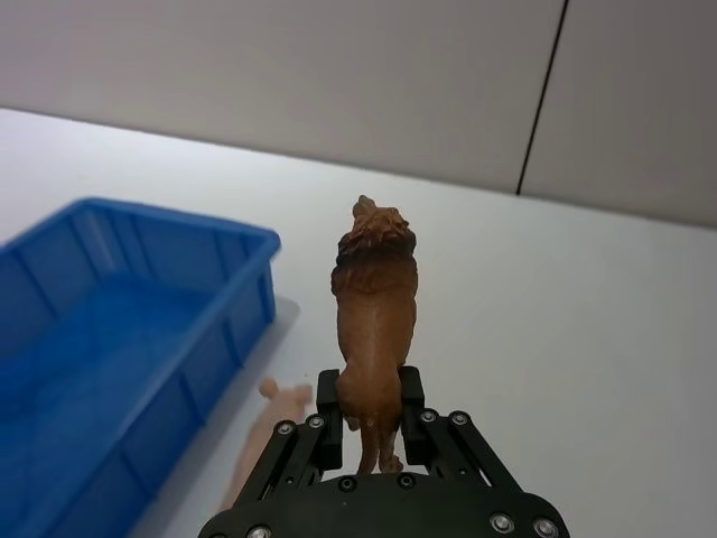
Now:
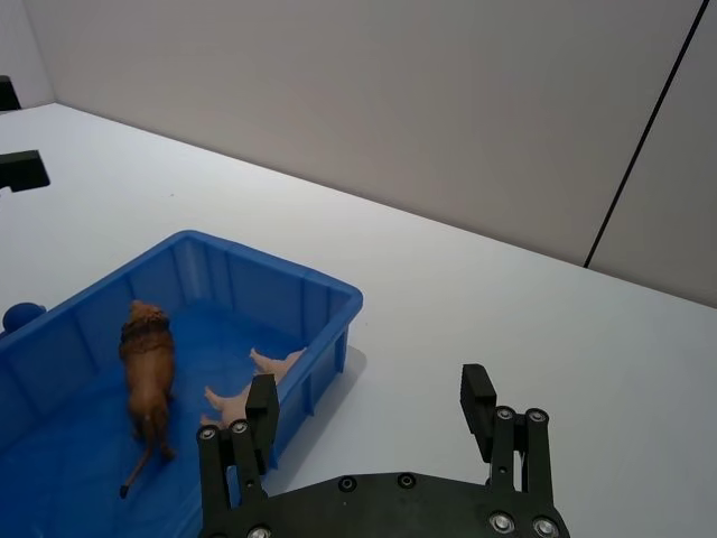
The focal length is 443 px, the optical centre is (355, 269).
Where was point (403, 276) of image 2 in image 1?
[334, 224]
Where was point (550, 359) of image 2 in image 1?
[486, 282]
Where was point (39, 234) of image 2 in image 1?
out of view
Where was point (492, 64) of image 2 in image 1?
out of view
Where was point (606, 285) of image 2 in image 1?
[538, 208]
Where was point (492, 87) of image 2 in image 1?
[399, 18]
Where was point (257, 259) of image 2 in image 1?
[164, 217]
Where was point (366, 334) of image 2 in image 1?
[298, 284]
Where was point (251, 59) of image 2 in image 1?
[147, 21]
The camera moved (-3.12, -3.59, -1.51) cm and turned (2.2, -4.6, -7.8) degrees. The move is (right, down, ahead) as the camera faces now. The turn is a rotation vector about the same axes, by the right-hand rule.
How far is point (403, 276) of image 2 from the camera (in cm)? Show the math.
Same point in image 1: (334, 224)
Lens distortion: small
Corrected for the turn = (334, 224) rotated by (-2.2, 4.6, 7.8) degrees = (375, 241)
Parallax in y = 241 - 276 = -35 px
Pixels from centre = 241 - 269 = -28 px
Depth = (focal length × move down - pixels from centre × move ahead) / parallax = (443 × (-3.59) - (-28) × (-1.51)) / (-35) = (-1590.37 - 42.28) / (-35) = -1632.65 / (-35) = 46.6 cm
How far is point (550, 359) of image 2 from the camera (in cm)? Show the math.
Same point in image 1: (486, 282)
Lens distortion: small
Corrected for the turn = (486, 282) rotated by (-2.2, 4.6, 7.8) degrees = (522, 320)
Parallax in y = 320 - 359 = -39 px
Pixels from centre = 320 - 269 = 51 px
Depth = (focal length × move down - pixels from centre × move ahead) / parallax = (443 × (-3.59) - 51 × (-1.51)) / (-39) = (-1590.37 - (-77.01)) / (-39) = -1513.36 / (-39) = 38.8 cm
